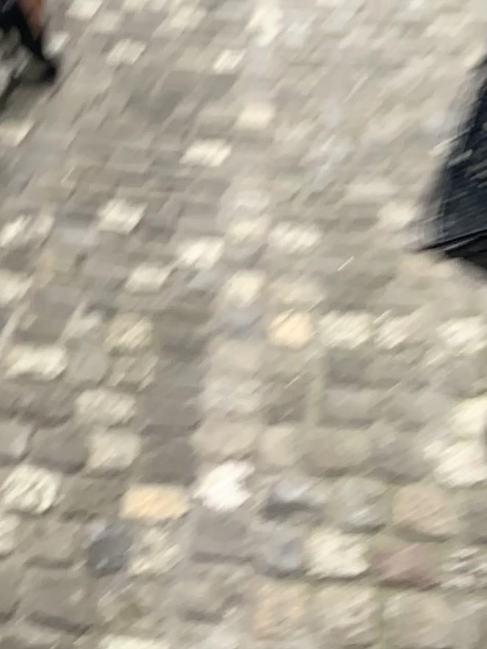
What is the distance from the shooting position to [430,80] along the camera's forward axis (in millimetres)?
3167

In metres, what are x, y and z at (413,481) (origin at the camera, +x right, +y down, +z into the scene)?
(0.27, 0.25, 1.95)

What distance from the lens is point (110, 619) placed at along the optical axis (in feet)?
5.62

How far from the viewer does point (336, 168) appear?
2758 millimetres

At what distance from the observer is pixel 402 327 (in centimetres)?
227

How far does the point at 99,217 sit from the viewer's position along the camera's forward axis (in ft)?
8.29

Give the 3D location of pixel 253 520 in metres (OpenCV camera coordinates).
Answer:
(0.01, 0.30, 1.88)

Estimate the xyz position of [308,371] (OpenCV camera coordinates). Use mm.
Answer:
(117, 84, 2167)

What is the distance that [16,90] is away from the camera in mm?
2966

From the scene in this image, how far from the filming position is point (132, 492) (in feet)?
6.26

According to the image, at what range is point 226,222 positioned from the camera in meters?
2.55

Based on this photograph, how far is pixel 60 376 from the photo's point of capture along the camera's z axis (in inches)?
83.1
